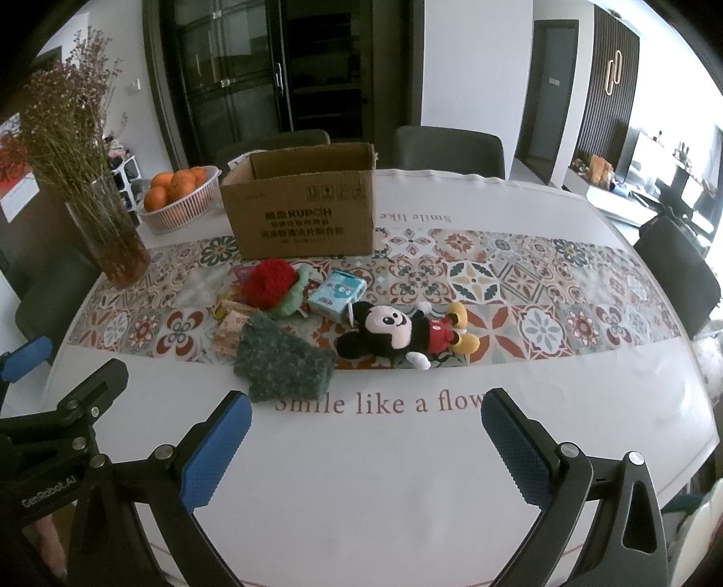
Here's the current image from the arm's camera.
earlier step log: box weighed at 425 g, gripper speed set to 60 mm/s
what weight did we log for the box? The box was logged at 425 g.
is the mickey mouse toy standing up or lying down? It's lying down on the table.
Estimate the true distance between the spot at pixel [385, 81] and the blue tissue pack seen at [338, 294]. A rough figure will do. 63 inches
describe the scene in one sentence A gripper's jaws reach over a dining table with a cardboard box, a basket of orange fruit, a vase of dried flowers, a Mickey Mouse plush and a small pile of other items.
